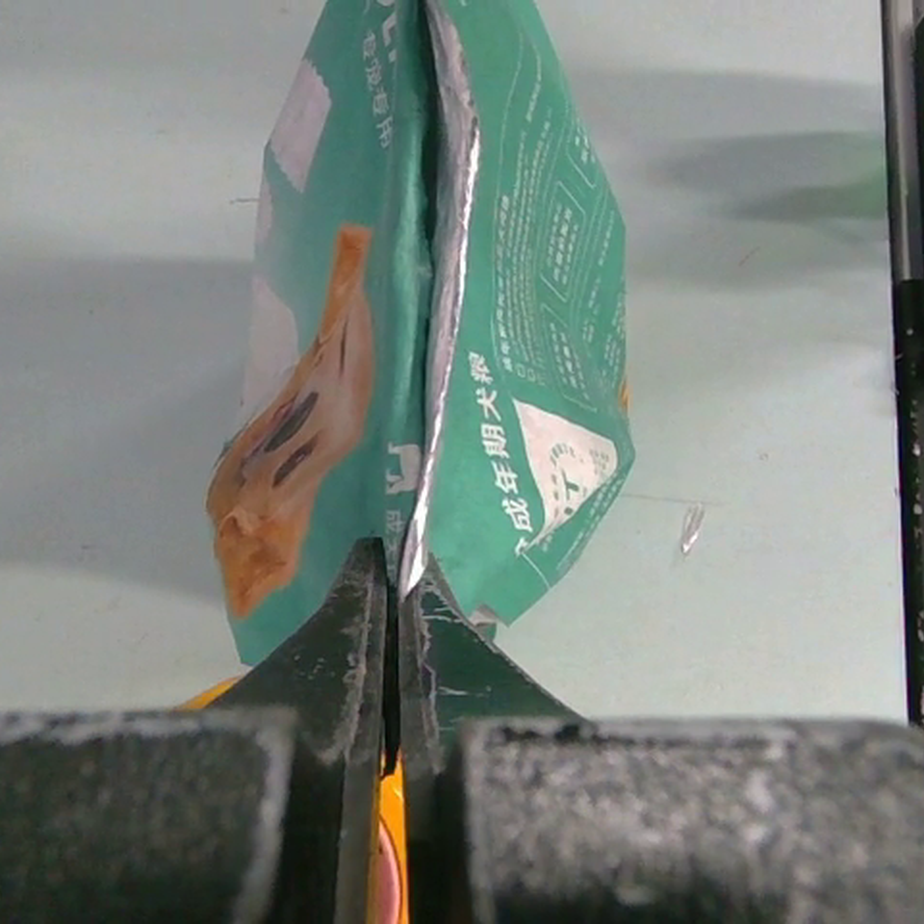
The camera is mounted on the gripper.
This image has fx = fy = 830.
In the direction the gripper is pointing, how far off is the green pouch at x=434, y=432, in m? 0.006 m
